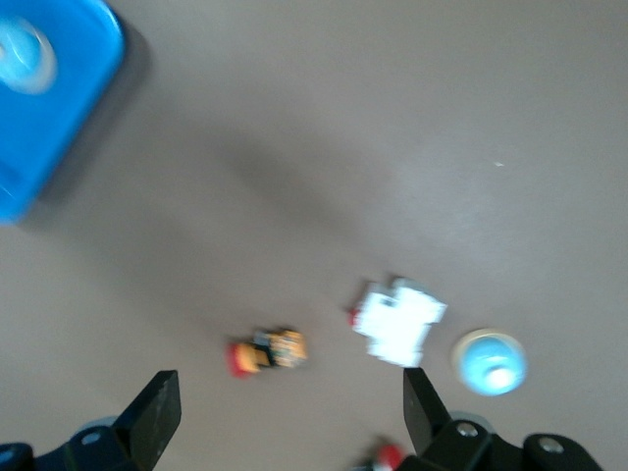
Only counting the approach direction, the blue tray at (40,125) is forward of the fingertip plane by 0.270 meters.
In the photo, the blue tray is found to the left of the gripper.
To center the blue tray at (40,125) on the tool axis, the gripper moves 0.289 meters left and 0.153 meters up.
